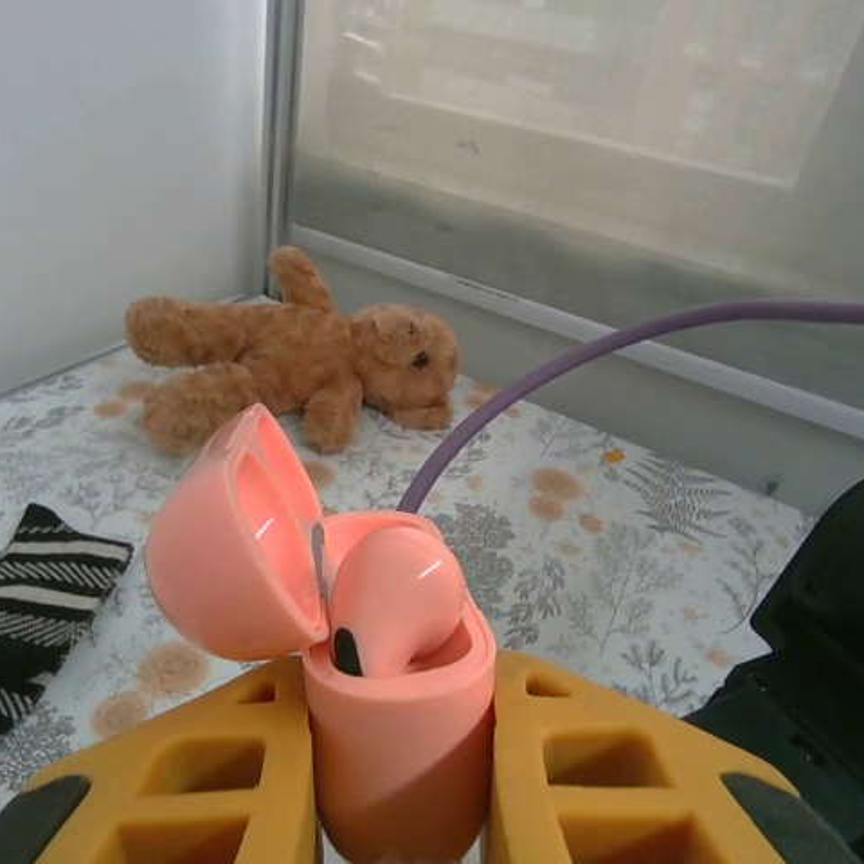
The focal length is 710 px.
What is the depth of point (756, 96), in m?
0.650
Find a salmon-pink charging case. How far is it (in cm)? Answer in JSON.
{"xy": [402, 742], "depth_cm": 6.9}
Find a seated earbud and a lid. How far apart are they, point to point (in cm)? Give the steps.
Seated earbud: at (398, 594), depth ≈ 7.6 cm
Lid: at (242, 535), depth ≈ 6.8 cm
Offset across the image ≈ 1.7 cm
Depth offset = 7.6 − 6.8 = 0.8 cm
Distance = √(offset across the image² + depth offset²) = √(1.7² + 0.8²) = 1.9 cm
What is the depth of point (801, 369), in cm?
72.1
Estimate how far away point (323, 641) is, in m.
0.077
